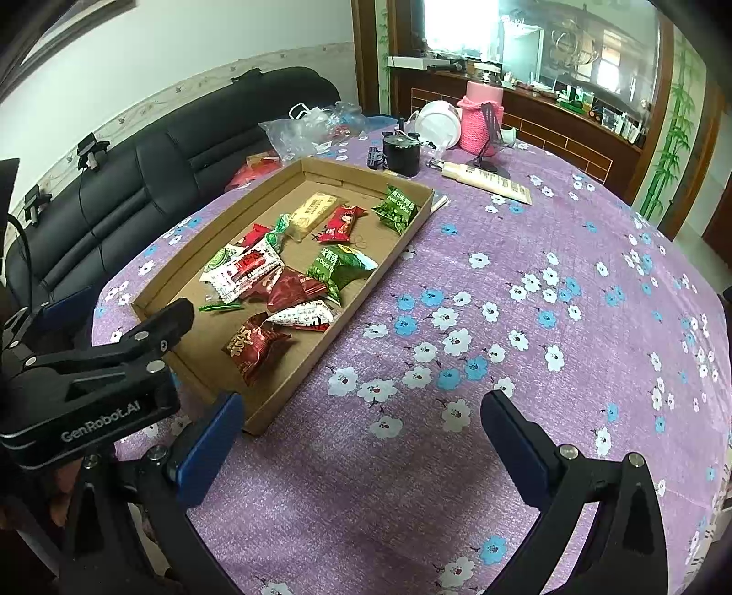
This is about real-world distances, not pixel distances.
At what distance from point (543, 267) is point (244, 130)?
1.176 metres

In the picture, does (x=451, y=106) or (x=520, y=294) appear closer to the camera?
(x=520, y=294)

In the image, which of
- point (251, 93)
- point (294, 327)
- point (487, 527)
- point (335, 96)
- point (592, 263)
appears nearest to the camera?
point (487, 527)

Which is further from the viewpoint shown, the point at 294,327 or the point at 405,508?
the point at 294,327

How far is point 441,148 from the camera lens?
1.361ft

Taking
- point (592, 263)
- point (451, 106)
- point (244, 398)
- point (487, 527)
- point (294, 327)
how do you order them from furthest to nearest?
point (451, 106) → point (592, 263) → point (294, 327) → point (244, 398) → point (487, 527)

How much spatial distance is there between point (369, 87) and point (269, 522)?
1.803 m

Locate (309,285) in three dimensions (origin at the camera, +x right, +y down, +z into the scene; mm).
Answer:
(-42, -18, 221)

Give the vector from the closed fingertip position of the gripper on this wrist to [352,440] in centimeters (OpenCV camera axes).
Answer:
(-0.8, 5.3, 4.8)

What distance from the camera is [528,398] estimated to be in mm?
187

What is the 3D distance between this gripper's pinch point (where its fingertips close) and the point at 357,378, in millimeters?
78

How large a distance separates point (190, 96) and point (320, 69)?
745 millimetres

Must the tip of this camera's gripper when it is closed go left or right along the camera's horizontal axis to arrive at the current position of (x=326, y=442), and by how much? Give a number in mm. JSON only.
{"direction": "left", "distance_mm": 26}

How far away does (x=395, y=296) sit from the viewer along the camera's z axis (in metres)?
0.251

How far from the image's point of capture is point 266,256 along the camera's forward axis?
25.5 centimetres

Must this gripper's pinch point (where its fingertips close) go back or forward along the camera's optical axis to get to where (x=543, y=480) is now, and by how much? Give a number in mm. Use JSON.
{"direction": "back", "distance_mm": 73}

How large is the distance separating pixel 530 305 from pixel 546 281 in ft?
0.154

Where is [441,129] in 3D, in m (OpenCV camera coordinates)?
(0.134, -0.305, 0.394)

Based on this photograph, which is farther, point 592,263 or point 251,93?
point 251,93

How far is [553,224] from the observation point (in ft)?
1.020

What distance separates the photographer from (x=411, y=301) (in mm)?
247

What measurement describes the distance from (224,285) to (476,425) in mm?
240

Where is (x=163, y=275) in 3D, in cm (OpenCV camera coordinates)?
(-21.4, -3.6, 24.6)

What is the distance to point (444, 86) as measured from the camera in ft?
2.933

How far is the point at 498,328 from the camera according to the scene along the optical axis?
8.83 inches

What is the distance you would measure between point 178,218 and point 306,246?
897 millimetres

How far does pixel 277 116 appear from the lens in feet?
3.220
